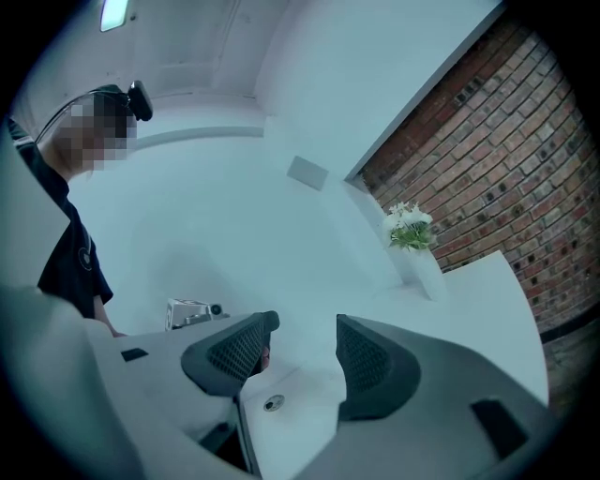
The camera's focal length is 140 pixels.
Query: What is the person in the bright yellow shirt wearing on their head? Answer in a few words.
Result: The shirt is dark, not yellow; a black head-mounted device.
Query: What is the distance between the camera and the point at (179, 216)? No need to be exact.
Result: Roughly 49 centimetres.
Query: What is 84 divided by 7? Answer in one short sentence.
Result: 84 divided by 7 is 12.
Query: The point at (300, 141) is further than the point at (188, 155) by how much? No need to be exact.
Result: Roughly 18 centimetres.
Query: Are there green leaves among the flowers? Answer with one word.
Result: Yes
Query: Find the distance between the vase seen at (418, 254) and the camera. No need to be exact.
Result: Roughly 34 centimetres.
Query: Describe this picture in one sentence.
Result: A wide-angle view past two dark-padded gripper jaws shows a white room with a person in a dark shirt on the left, and flowers and a brick wall on the right.
